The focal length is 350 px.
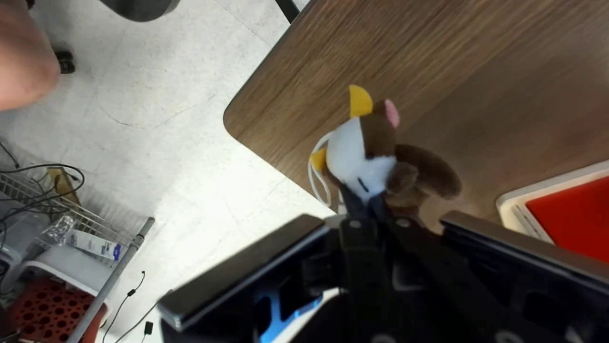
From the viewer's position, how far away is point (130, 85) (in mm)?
1011

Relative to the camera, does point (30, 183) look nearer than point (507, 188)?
No

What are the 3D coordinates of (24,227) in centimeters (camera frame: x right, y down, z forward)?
(-91.1, 17.8, 113.2)

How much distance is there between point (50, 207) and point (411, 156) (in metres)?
1.43

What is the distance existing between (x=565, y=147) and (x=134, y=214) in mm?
1317

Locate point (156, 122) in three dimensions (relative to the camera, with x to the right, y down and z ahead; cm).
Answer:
(-45.5, -15.5, 106.7)

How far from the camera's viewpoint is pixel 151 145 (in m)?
1.11

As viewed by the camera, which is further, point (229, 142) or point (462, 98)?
point (229, 142)

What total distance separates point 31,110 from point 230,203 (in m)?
0.68

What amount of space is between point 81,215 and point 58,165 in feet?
0.60

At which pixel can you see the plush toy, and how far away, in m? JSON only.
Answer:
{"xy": [376, 155], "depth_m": 0.148}

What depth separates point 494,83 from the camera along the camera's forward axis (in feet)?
0.74

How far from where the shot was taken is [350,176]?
0.15 m

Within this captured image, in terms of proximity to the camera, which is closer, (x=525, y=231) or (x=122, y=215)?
(x=525, y=231)

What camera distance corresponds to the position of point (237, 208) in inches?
47.88

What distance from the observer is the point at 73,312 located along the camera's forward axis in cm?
111.8

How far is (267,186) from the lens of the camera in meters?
1.15

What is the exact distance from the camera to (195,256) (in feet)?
4.49
